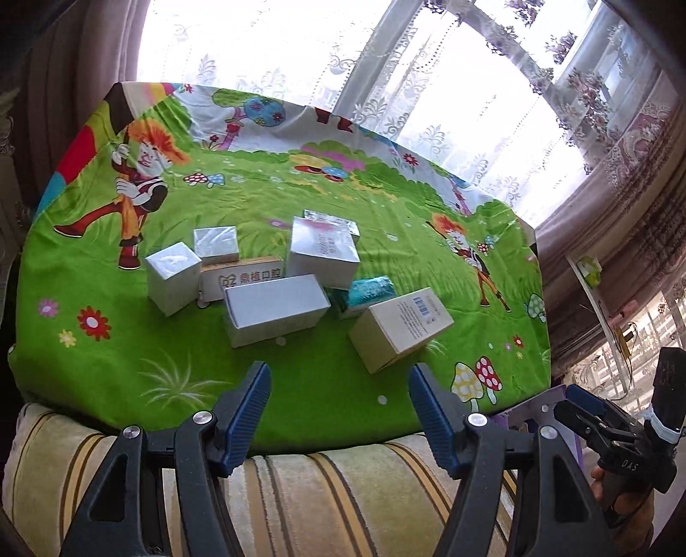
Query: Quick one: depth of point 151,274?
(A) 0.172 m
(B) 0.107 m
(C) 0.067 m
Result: (A)
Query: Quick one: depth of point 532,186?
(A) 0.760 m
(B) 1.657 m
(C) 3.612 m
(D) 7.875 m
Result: (A)
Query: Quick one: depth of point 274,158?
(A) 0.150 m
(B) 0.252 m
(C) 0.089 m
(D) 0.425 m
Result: (D)
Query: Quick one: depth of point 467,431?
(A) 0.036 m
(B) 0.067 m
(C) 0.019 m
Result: (B)
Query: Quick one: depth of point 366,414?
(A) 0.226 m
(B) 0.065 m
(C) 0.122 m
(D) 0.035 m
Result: (A)
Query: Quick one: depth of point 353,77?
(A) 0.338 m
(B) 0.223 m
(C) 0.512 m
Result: (C)
